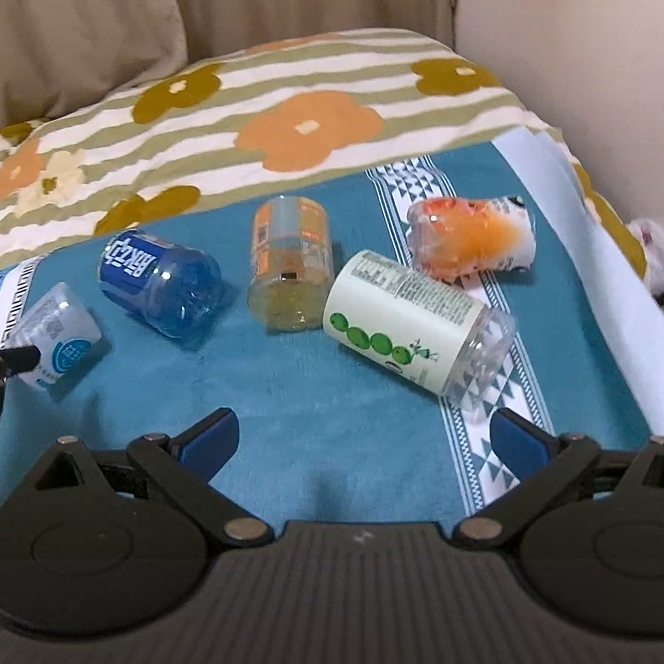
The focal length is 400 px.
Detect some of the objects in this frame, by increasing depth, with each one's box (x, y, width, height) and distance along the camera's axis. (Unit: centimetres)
green and white bottle: [323, 250, 193, 161]; 21.1 cm
clear plastic cup: [4, 282, 98, 107]; 24.0 cm
clear orange-label bottle: [248, 196, 86, 135]; 24.2 cm
blue plastic bottle: [98, 229, 125, 111]; 24.9 cm
orange and white bottle: [407, 197, 129, 85]; 25.9 cm

